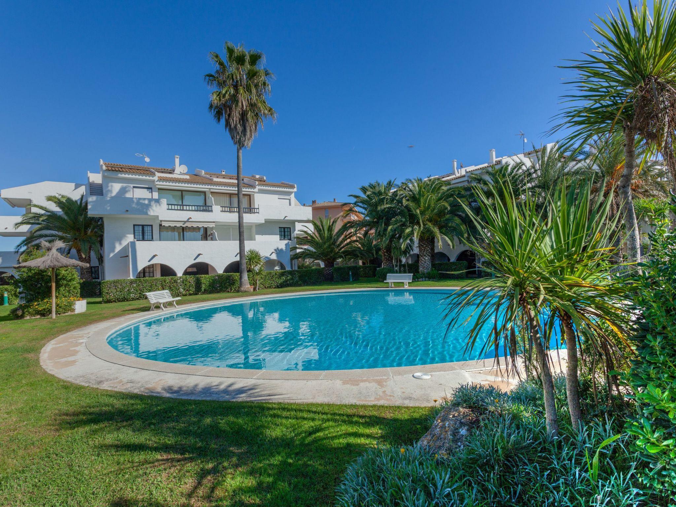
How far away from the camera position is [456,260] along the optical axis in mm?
34688

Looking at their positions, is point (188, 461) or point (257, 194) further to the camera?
point (257, 194)

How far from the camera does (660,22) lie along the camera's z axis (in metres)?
3.82

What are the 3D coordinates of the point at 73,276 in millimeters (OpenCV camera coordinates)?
(-14429, 1269, 17234)

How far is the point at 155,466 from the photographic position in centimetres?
349

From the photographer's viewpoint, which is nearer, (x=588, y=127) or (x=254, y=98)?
(x=588, y=127)

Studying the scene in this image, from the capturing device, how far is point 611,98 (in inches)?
176

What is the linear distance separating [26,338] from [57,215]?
19.4 meters

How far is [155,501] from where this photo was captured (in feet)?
9.76

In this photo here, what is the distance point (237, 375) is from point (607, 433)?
20.1 ft

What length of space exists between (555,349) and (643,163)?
534cm

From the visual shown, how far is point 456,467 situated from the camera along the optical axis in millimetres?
2793

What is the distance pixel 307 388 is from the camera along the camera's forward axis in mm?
5871

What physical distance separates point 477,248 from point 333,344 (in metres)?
8.26

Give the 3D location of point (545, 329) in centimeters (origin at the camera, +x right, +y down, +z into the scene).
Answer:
(171, 62, 260)

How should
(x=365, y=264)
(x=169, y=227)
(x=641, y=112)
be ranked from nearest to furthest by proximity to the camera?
(x=641, y=112) → (x=169, y=227) → (x=365, y=264)

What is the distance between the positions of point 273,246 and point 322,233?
4796mm

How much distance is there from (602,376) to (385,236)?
2268cm

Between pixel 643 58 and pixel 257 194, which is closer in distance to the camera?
pixel 643 58

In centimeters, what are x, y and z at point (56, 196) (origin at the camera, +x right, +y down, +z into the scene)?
(-2787, -564, 3130)

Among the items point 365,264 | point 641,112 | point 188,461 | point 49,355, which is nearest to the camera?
point 188,461

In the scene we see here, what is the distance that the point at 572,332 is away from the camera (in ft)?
8.77

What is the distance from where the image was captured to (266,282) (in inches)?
1064
